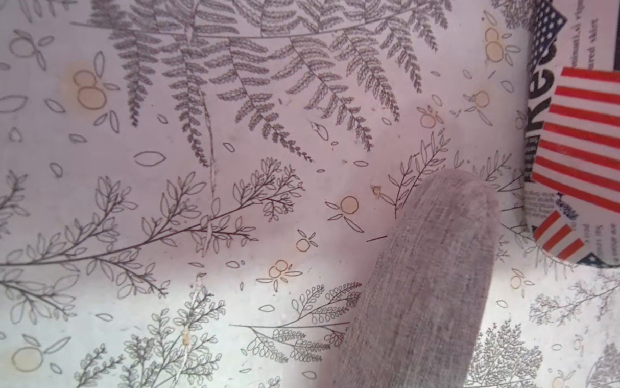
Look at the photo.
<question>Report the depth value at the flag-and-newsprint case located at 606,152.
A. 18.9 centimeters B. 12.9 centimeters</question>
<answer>B</answer>
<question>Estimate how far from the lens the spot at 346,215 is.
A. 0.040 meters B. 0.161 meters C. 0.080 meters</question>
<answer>B</answer>
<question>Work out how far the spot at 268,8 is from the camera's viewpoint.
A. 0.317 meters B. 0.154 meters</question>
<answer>B</answer>
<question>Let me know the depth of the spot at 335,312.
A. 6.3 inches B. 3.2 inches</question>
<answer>A</answer>
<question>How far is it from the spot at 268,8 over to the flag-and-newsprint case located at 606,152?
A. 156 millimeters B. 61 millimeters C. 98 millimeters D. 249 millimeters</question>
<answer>A</answer>
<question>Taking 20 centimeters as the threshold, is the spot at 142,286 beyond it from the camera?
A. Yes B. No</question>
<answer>B</answer>
